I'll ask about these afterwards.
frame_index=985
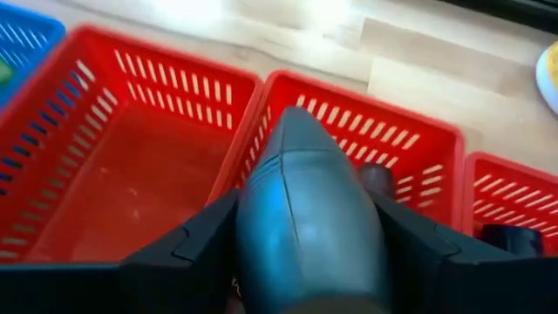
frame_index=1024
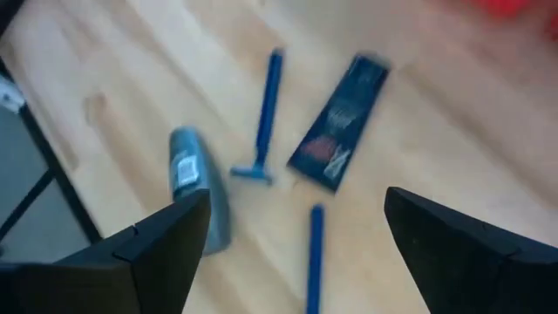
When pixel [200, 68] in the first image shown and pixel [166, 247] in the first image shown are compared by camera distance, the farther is pixel [200, 68] in the first image shown.
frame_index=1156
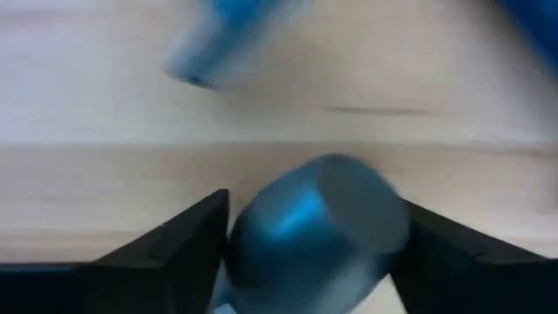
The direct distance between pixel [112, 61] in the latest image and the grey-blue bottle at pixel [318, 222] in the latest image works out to 8.0 cm.
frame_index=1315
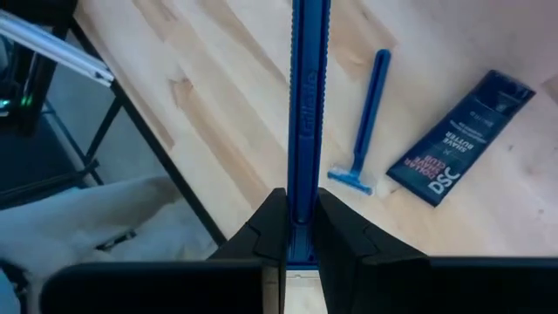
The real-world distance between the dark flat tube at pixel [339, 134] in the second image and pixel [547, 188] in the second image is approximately 13.8 cm.
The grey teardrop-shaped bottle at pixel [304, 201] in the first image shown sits 6.9 cm from the camera.
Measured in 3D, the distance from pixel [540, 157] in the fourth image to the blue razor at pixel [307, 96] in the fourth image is 20.2 cm.
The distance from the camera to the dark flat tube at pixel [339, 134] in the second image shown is 21.2 cm.
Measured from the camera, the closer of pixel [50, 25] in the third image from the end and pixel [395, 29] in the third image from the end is pixel [395, 29] in the third image from the end.
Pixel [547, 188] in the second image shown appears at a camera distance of 18.3 cm.
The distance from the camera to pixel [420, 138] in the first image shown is 16.0 cm.
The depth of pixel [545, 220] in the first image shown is 17.9 cm.
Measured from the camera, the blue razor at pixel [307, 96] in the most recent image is 7.7 cm away.
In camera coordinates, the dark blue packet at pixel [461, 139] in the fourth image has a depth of 18.8 cm.
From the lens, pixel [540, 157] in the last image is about 18.7 cm away.
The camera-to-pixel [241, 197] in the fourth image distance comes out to 31.9 cm.
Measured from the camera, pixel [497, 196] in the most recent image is 20.4 cm away.
